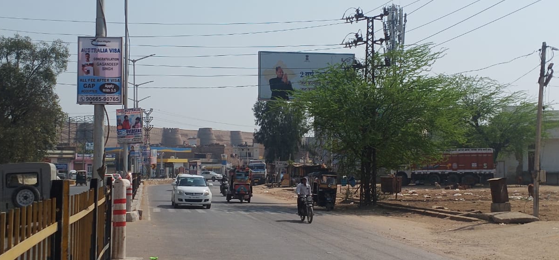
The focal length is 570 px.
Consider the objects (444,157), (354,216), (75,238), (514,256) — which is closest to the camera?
(75,238)

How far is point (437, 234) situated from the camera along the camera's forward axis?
18.7m

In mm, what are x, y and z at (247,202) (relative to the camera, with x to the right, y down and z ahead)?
(-1982, 4463, 35364)

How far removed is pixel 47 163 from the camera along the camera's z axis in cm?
1976

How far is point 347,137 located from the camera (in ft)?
100

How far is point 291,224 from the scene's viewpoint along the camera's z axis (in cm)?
2013

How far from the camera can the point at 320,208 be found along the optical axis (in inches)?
1228

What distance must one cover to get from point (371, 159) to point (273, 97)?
11.5 m

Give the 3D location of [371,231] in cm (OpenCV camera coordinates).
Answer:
(302, 332, 1867)

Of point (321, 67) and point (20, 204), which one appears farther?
point (321, 67)

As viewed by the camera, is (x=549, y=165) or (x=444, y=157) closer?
(x=444, y=157)

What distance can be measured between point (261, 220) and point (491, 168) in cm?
3725

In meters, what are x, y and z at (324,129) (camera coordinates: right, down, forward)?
(2.47, -0.03, 31.49)

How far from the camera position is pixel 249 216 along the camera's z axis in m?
23.5

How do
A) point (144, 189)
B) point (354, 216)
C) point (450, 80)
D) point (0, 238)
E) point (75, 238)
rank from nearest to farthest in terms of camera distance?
point (0, 238) → point (75, 238) → point (354, 216) → point (450, 80) → point (144, 189)

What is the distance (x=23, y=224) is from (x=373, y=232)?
611 inches

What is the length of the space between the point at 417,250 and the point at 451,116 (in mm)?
17992

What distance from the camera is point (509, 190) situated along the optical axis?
42237 millimetres

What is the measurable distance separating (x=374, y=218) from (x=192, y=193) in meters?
8.93

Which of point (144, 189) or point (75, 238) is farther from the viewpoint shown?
point (144, 189)

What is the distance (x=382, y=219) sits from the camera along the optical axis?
80.3ft

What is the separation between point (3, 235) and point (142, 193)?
135 ft

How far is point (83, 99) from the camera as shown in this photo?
12504mm
